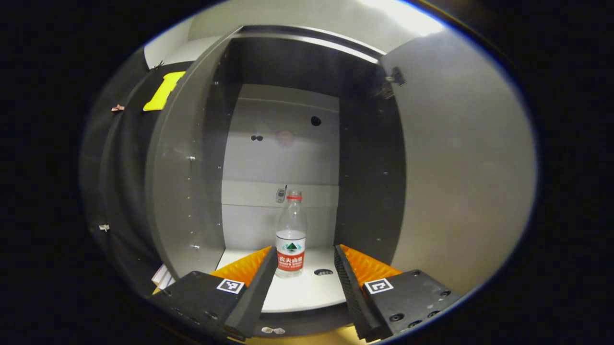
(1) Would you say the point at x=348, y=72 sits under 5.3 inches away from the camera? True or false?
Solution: false
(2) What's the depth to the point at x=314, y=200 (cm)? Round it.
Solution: Roughly 46 centimetres from the viewpoint.
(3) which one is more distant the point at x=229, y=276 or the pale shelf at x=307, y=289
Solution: The more distant is the pale shelf at x=307, y=289.
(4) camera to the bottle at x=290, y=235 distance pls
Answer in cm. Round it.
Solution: It's roughly 28 centimetres from the lens.
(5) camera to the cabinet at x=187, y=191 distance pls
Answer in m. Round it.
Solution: That's 0.18 metres.
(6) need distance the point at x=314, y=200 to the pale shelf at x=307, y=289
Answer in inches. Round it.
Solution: It comes to 12 inches.
